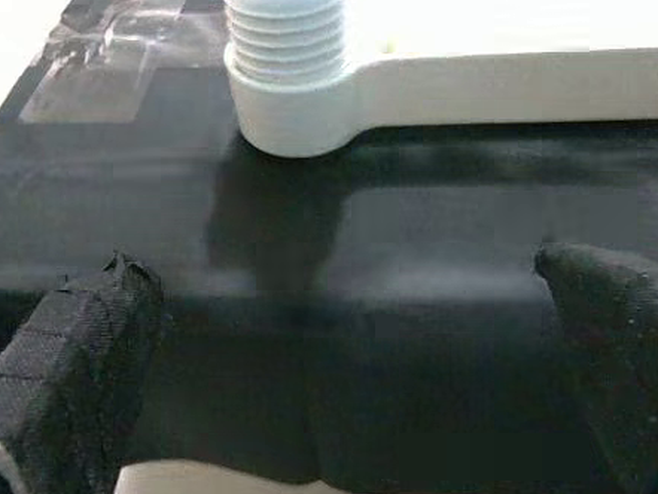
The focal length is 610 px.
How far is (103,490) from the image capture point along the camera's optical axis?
79 millimetres

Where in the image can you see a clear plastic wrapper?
[112,57]

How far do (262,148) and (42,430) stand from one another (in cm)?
17.1

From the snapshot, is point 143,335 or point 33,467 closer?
point 33,467

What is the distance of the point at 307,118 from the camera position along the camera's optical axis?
209 mm

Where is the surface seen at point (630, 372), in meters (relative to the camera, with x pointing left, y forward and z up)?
(-0.040, 0.082, -0.017)

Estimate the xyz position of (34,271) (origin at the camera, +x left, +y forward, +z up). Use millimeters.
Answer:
(90, 183, -8)

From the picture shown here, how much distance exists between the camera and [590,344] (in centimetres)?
9.2

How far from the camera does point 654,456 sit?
77 millimetres

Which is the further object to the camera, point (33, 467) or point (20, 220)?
point (20, 220)

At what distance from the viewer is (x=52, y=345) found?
0.072m

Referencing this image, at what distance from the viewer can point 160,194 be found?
20.3cm

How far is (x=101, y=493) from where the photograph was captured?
0.258ft

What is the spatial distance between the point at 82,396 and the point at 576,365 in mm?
73

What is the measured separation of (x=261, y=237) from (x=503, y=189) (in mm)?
84

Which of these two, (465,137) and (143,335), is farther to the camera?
(465,137)

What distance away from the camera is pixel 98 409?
76 mm

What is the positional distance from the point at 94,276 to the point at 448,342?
0.372ft
